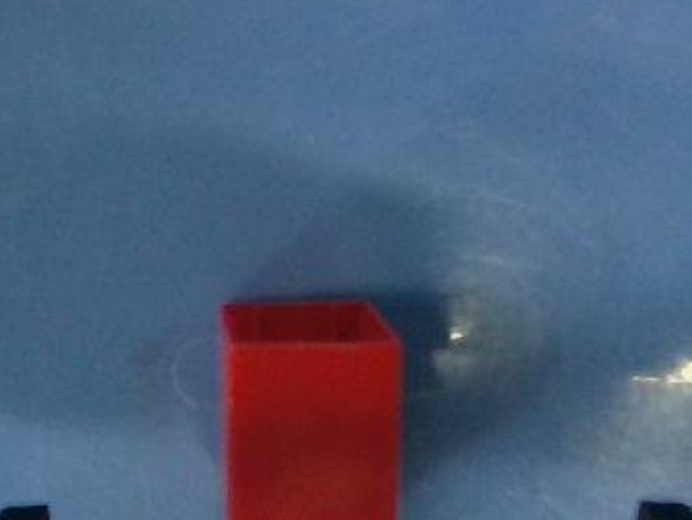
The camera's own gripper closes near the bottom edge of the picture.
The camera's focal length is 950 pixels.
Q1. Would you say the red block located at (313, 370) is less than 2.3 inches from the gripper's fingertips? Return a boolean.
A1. True

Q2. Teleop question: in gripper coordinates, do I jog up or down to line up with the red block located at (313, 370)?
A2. Up

